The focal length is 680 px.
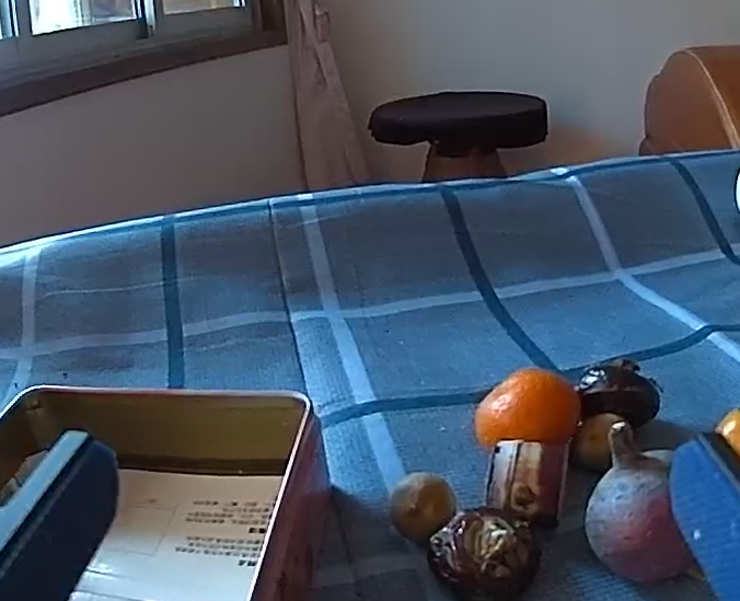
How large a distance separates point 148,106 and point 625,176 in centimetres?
147.9

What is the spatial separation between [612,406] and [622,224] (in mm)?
241

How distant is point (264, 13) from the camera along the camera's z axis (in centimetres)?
223.5

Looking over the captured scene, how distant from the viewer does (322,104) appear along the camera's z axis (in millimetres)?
2408

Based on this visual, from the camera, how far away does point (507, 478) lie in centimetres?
24.7

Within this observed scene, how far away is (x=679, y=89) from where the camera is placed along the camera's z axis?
60.43 inches

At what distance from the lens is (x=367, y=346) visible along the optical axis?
0.395 m

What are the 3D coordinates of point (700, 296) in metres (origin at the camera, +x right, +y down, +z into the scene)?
(0.225, 0.000, 0.420)

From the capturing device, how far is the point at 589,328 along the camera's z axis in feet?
1.313

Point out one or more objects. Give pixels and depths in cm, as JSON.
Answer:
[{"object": "open pink tin", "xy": [291, 483], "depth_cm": 23.0}, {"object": "reddish round fruit", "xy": [635, 516], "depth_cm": 20.6}, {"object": "blue checked tablecloth", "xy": [520, 287], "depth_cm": 45.0}, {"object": "tangerine", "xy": [529, 406], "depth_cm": 28.0}, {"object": "dark wrinkled fruit", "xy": [484, 554], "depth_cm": 22.3}]

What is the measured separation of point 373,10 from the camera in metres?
2.467

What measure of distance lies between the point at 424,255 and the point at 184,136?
1557 mm

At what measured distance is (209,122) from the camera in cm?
196.4

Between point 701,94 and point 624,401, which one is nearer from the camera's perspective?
point 624,401

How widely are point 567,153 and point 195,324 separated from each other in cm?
232.3

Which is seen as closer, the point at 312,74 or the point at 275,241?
the point at 275,241

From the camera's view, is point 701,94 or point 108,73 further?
point 108,73

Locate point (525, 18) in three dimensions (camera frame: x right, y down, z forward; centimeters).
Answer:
(58.5, -105.5, 231.0)
